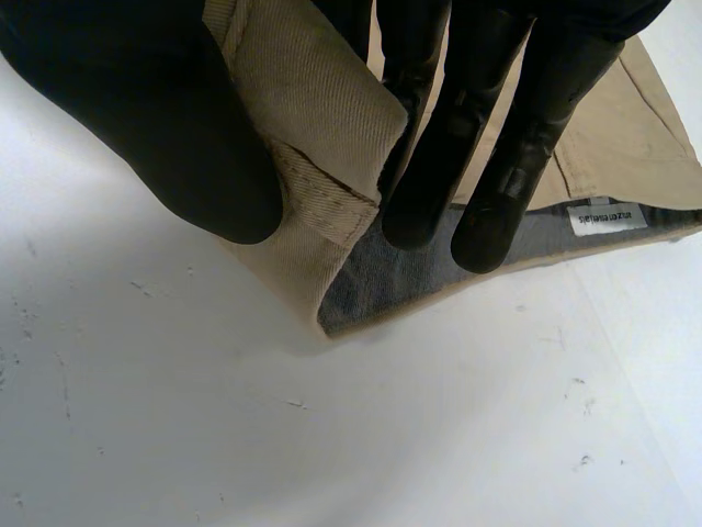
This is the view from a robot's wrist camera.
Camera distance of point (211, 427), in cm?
13 cm.
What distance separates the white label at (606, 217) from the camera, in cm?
25 cm.
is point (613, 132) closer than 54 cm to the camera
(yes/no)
Yes.
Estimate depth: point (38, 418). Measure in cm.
11 cm.
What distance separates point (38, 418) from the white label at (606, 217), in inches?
11 in.
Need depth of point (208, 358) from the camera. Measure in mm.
135 mm.
